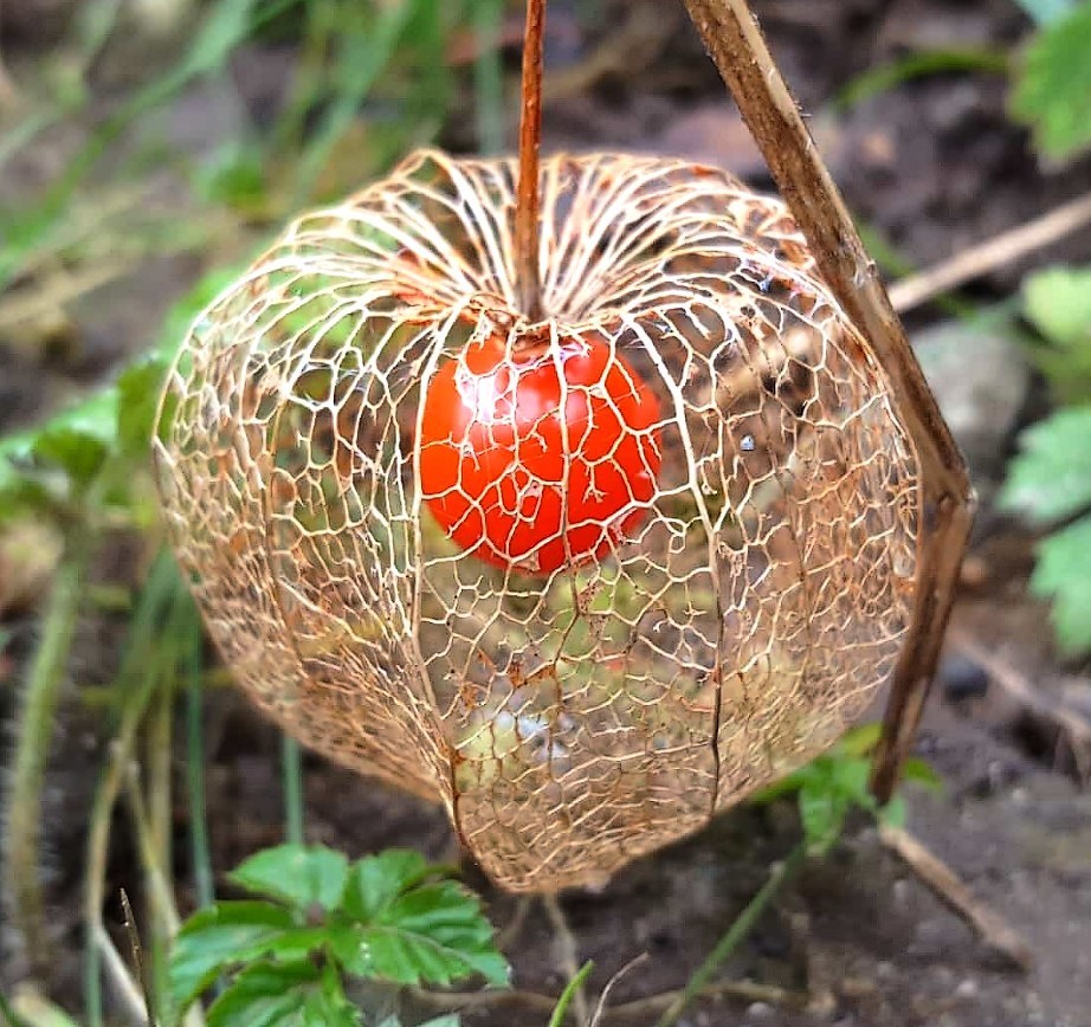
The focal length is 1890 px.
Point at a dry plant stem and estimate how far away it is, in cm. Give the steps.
Location: (39, 750)
Opposite edges: (32, 967), (78, 530)
Span in the image = sqrt((78 - 32)^2 + (967 - 530)^2) = 439 px
Real span: about 4.8 cm
Distance = focal length * real span / span in the image = 1890 * 4.8 / 439 = 20.7 cm
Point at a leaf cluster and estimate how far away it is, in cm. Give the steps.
Location: (843, 788)
Opposite edges: (753, 800), (921, 760)
Span in the image = sqrt((921 - 753)^2 + (800 - 760)^2) = 173 px
Real span: about 1.8 cm
Distance = focal length * real span / span in the image = 1890 * 1.8 / 173 = 19.7 cm
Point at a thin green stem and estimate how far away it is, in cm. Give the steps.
Location: (197, 770)
Opposite edges: (192, 617), (201, 908)
Span in the image = sqrt((201 - 192)^2 + (908 - 617)^2) = 291 px
Real span: about 3.3 cm
Distance = focal length * real span / span in the image = 1890 * 3.3 / 291 = 21.4 cm
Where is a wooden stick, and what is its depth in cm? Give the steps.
Location: (957, 896)
Opposite edges: (880, 825), (1031, 966)
Span in the image = sqrt((1031 - 880)^2 + (966 - 825)^2) = 207 px
Real span: about 2.2 cm
Distance = focal length * real span / span in the image = 1890 * 2.2 / 207 = 20.1 cm
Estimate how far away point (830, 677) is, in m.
0.17
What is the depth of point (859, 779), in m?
0.19
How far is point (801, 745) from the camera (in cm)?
17.7
